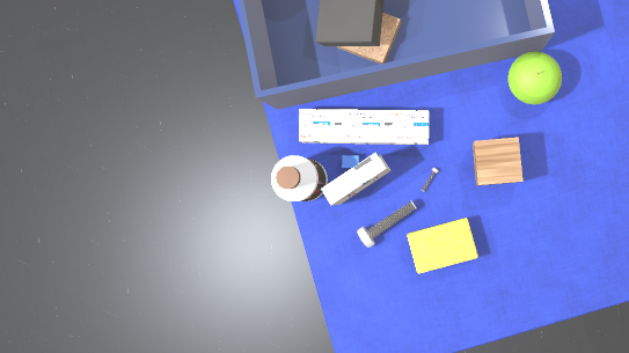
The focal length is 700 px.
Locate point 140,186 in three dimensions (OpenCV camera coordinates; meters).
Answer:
(-0.433, 0.024, 1.822)

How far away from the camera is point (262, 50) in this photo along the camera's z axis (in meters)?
1.00

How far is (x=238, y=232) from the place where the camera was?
177.3 centimetres

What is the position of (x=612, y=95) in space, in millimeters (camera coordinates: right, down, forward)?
(427, -115, 965)

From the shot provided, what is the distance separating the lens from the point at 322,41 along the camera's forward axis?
993 millimetres

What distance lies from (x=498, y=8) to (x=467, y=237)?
33.8 cm

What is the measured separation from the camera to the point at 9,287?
1.87 metres

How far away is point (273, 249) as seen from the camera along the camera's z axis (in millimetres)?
1755

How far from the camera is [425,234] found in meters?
0.98

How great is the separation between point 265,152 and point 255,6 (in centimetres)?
77.9

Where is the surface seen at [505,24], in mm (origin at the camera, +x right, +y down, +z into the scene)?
(279, -222, 993)

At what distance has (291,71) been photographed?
1.05m

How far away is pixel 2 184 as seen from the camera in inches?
74.32

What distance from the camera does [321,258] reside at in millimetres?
1034
